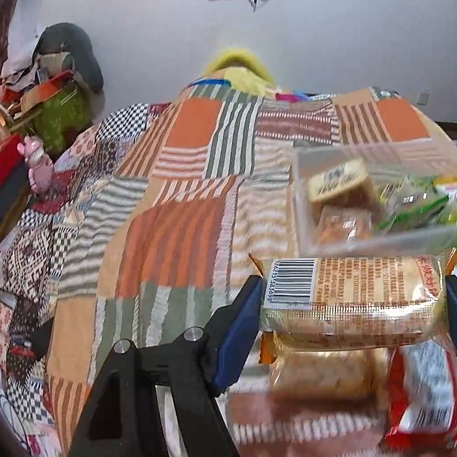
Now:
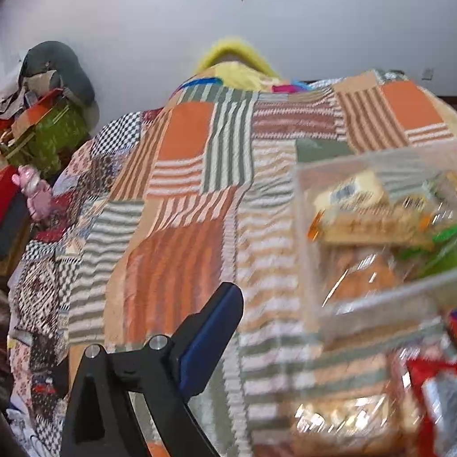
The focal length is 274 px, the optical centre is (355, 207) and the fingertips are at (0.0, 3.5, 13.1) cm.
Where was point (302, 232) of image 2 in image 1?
[295, 207]
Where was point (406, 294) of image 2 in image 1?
[381, 244]
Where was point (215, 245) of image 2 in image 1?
[215, 216]
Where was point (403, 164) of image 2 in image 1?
[390, 168]
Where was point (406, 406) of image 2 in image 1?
[377, 351]
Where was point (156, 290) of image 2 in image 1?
[155, 249]
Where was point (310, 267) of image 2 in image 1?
[301, 233]
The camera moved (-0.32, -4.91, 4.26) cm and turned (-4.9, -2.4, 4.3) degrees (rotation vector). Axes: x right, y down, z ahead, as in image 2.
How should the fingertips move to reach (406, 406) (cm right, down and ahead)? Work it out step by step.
In image 1: (377, 351)
Lens distortion: too large to triangulate
Depth ≈ 14.9 cm
Right of the camera ≈ 3.6 cm
Down from the camera ≈ 13.7 cm
Offset = (right, down, depth) − fingertips = (3.6, 13.7, 14.9) − (0.0, 3.5, 13.1) = (3.6, 10.2, 1.8) cm
Between the fingers? no
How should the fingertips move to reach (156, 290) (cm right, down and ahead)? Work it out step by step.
In image 1: (155, 249)
Lens distortion: too large to triangulate
Depth ≈ 23.9 cm
Right of the camera ≈ -22.4 cm
Down from the camera ≈ 9.4 cm
Offset = (right, down, depth) − fingertips = (-22.4, 9.4, 23.9) − (0.0, 3.5, 13.1) = (-22.4, 5.9, 10.8) cm
Between the fingers? no
